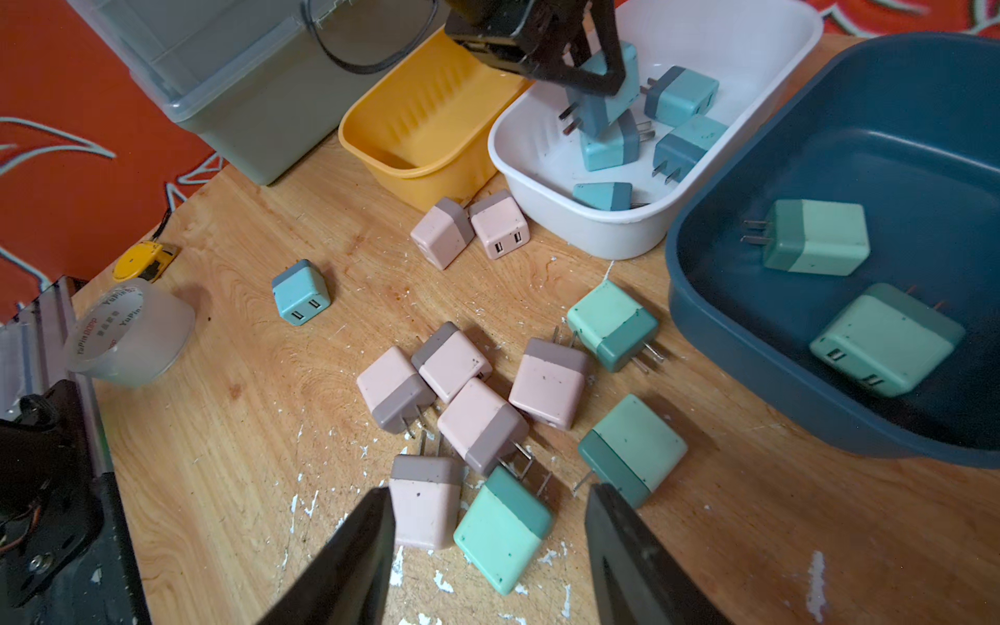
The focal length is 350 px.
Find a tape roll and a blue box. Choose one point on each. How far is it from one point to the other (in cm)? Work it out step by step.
Tape roll: pixel (126, 341), depth ≈ 32.7 cm
Blue box: pixel (300, 291), depth ≈ 32.1 cm
Offset in the image plane ≈ 17.1 cm
Depth offset = 32.7 - 32.1 = 0.6 cm
Distance = sqrt(offset in the image plane^2 + depth offset^2) = sqrt(17.1^2 + 0.6^2) = 17.1 cm
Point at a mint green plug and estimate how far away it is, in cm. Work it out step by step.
Position in the image: (505, 526)
Edges: (469, 509), (535, 552)
Apparent size = sqrt((535 - 469)^2 + (552 - 509)^2) = 79 px
Real size ≈ 4.0 cm
Depth = focal length * real size / apparent size = 350 * 4.0 / 79 = 17.7 cm
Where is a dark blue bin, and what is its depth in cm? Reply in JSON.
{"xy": [887, 135], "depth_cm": 26.0}
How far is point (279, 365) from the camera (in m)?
0.32
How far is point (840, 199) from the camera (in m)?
0.25
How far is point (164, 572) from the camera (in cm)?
25.8
